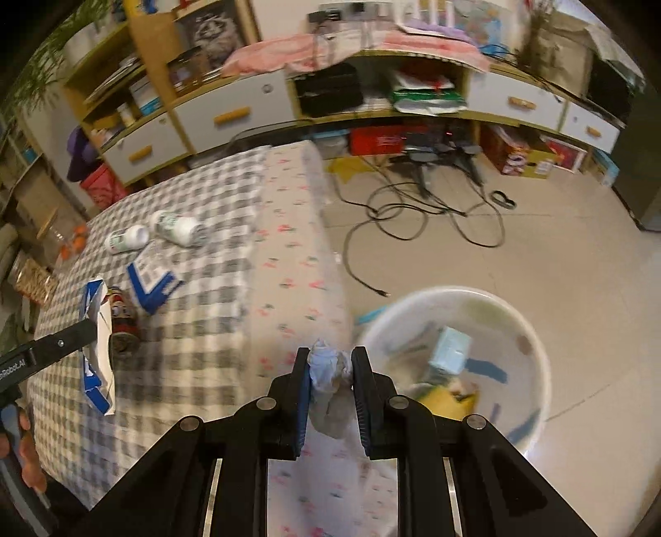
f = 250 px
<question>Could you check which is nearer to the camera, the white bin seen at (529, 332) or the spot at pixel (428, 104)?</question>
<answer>The white bin seen at (529, 332).</answer>
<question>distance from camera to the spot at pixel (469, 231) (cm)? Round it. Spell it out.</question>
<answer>Sixty-one centimetres.</answer>
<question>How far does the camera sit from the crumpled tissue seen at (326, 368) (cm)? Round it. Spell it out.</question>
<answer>Eleven centimetres.</answer>
